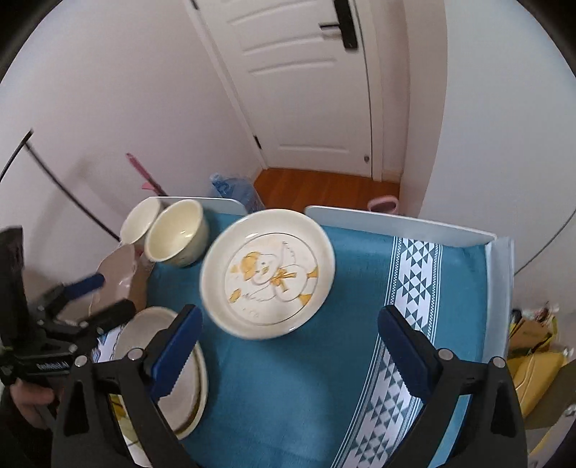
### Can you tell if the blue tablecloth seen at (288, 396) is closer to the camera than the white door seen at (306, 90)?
yes

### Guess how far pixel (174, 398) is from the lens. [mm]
213 mm

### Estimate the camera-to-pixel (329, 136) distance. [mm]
1112 mm

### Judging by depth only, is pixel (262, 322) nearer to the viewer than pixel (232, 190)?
yes

